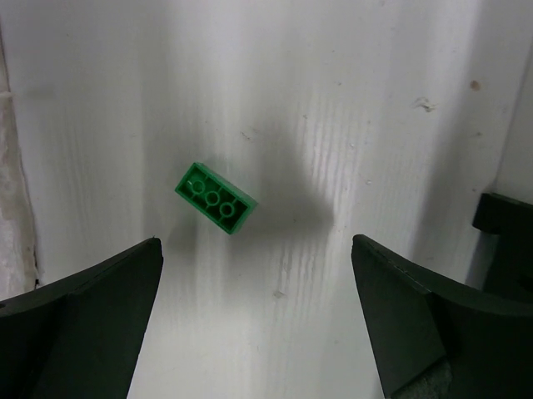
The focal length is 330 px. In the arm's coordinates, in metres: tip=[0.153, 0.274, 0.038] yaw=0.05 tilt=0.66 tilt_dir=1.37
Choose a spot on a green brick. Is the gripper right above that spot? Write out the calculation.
Green brick: pixel (208, 191)
Where the gripper would land: (252, 234)
Error right in the image: about -0.020 m
Error up in the image: about 0.025 m
Image right, in the arm's axes = (cos(yaw), sin(yaw)) = (cos(0.05), sin(0.05)) = (0.999, 0.050)
Image up, in the arm's axes = (-sin(yaw), cos(yaw)) = (-0.050, 0.999)
Move = error right * image right + error up * image up = -0.020 * (0.999, 0.050) + 0.025 * (-0.050, 0.999) = (-0.021, 0.024) m
New position = tip + move = (0.153, 0.274) + (-0.021, 0.024) = (0.132, 0.298) m
Length of the move = sqrt((-0.021)^2 + 0.024^2) = 0.032 m
Lined up (within 0.02 m)? 0.032 >= 0.02, so no
